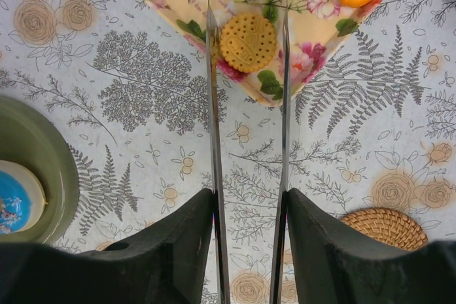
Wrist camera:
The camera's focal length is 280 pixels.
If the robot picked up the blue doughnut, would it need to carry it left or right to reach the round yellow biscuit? Right.
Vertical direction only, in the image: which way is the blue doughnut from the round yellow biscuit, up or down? Down.
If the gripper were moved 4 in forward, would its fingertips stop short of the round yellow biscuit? Yes.
